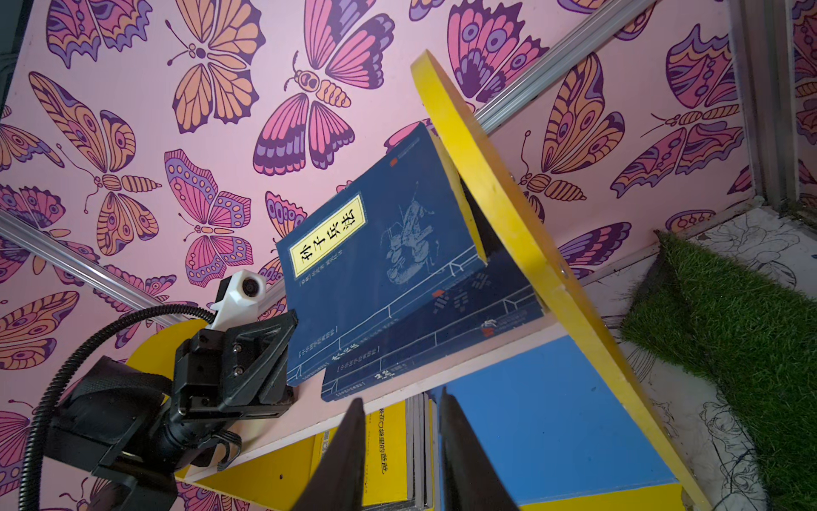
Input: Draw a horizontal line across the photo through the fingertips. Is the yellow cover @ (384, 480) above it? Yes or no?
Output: No.
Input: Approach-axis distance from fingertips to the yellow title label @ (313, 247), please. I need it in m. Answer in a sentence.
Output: Along where the gripper points, the separation between its tips and the yellow title label @ (313, 247) is 0.176 m.
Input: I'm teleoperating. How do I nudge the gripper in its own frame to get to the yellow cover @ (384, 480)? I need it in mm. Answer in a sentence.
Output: It's 26 mm left, 356 mm down and 161 mm forward in the gripper's frame.
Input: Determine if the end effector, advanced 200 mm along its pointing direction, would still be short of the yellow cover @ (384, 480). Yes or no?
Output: No
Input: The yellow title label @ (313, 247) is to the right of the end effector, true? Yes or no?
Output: No
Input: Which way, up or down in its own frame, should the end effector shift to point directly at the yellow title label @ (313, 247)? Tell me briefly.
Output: You'd move down.
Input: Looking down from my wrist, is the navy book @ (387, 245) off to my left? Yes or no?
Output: Yes
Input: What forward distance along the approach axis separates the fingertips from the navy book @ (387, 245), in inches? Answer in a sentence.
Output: The axial distance from the jaws to the navy book @ (387, 245) is 4.9 in.
